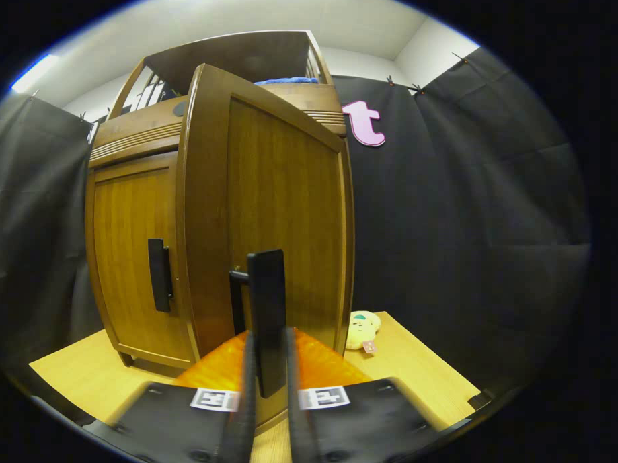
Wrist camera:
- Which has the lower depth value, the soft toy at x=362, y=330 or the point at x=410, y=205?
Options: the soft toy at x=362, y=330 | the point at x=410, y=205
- the soft toy at x=362, y=330
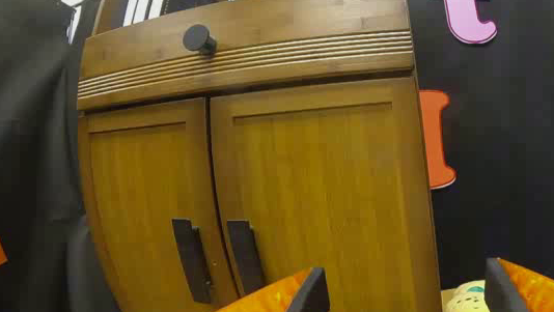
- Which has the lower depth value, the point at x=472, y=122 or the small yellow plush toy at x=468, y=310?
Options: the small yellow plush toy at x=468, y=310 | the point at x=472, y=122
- the small yellow plush toy at x=468, y=310
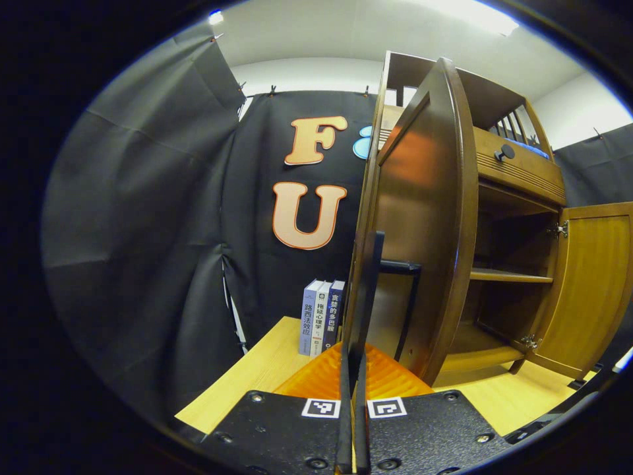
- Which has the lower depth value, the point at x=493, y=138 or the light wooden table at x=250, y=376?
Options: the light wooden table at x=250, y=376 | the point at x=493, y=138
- the point at x=493, y=138
